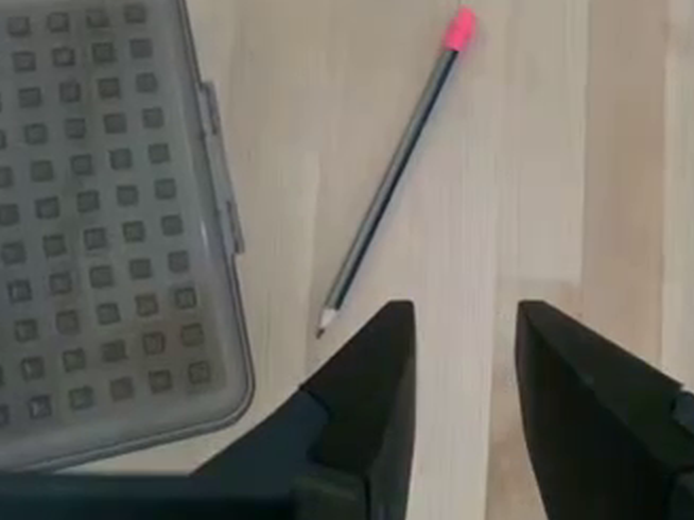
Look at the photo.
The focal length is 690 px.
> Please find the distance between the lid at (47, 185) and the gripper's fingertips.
253 mm
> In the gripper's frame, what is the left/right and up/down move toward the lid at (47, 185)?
160 mm to the left; 33 mm down
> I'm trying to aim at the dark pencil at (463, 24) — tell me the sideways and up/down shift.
29 mm to the right; 30 mm up
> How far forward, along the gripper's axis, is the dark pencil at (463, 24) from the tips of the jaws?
275 mm
